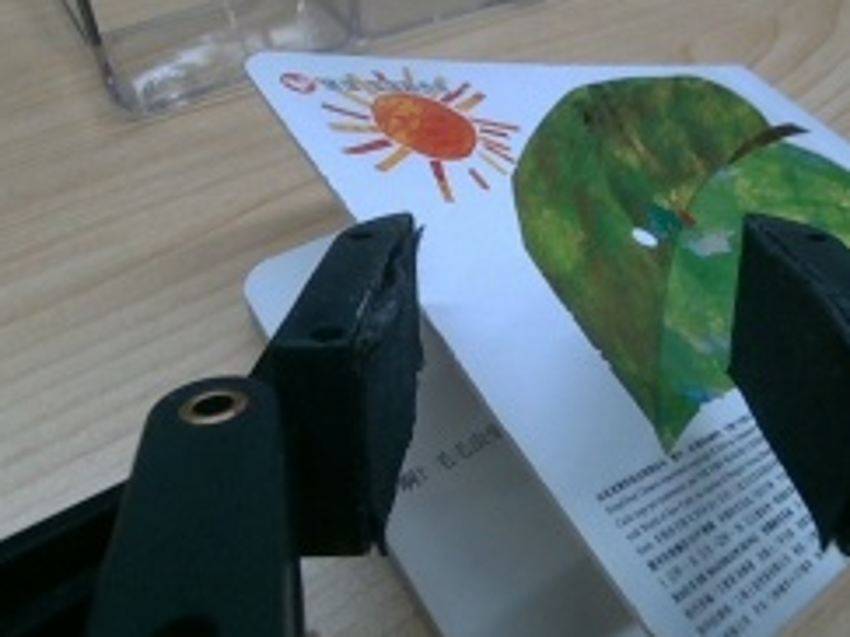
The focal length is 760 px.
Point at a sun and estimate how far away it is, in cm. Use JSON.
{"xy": [425, 124], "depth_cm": 17.4}
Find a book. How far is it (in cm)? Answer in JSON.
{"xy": [599, 505], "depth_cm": 9.6}
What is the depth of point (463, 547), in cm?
15.6
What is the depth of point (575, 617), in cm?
14.9
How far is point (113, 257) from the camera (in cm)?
19.6
